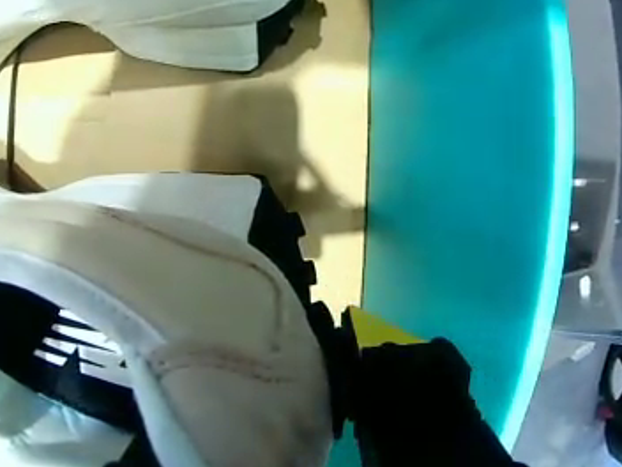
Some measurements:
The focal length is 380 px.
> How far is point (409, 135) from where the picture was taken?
That's 0.159 m.
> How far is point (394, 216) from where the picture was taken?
That's 0.178 m.
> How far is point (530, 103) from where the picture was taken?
That's 0.086 m.
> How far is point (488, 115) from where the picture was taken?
That's 0.106 m.
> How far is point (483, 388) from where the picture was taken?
That's 0.111 m.
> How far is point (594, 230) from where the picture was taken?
That's 0.282 m.
